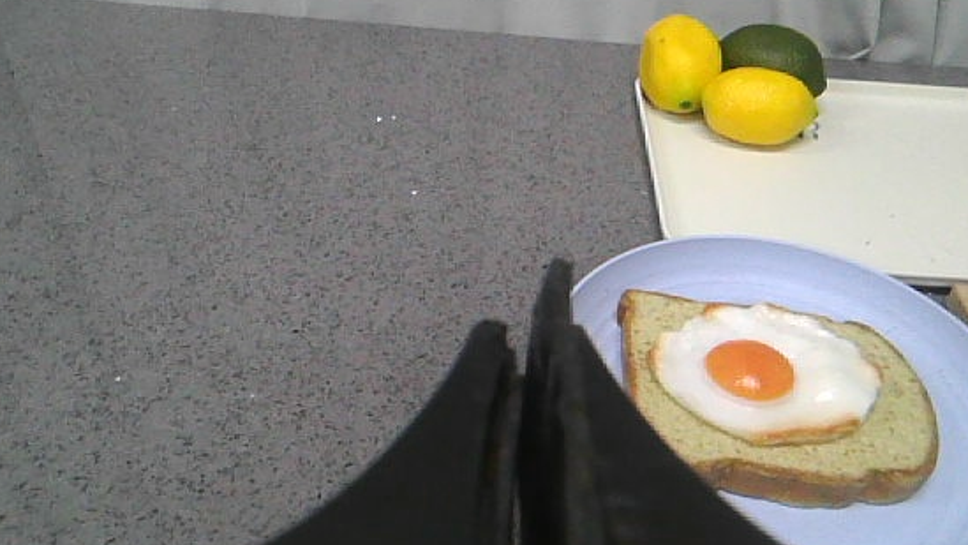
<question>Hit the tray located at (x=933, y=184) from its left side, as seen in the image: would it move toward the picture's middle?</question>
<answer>No</answer>
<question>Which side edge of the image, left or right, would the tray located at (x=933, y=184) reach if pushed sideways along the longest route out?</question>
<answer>Left</answer>
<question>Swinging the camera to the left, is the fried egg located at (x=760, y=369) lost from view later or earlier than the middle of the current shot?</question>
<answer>Earlier</answer>
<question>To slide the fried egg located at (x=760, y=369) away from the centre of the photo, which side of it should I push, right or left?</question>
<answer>Left</answer>
